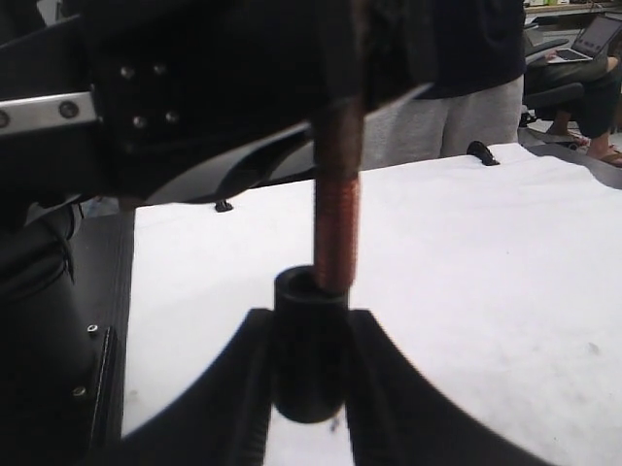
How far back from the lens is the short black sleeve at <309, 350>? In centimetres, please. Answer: 10.5 centimetres.
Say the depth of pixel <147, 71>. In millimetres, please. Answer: 112 millimetres.
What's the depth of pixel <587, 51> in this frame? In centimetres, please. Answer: 237.6 centimetres.
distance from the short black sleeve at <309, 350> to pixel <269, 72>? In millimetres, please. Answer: 60 millimetres.
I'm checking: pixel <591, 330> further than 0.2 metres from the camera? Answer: Yes.
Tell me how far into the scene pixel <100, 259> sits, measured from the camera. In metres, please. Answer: 0.542 metres.
